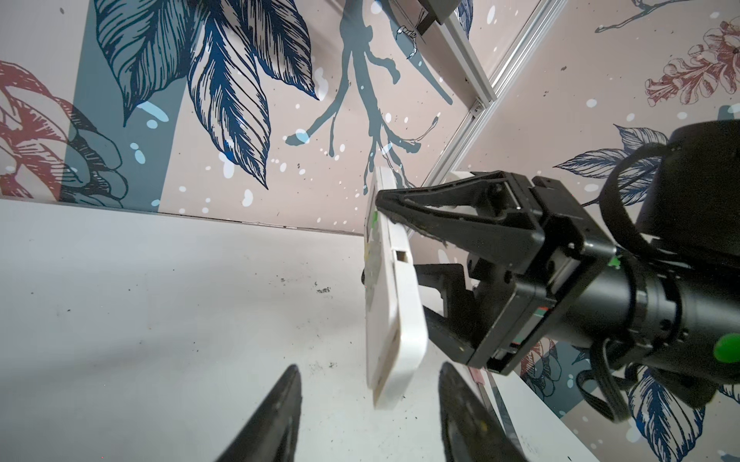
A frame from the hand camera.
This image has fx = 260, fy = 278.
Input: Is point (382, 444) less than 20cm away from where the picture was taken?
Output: No.
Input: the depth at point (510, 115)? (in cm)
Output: 62.4
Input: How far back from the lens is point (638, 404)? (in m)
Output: 0.453
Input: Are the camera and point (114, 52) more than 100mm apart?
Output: Yes.
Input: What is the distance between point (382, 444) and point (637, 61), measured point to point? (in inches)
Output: 28.8
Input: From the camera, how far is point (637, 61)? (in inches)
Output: 19.2
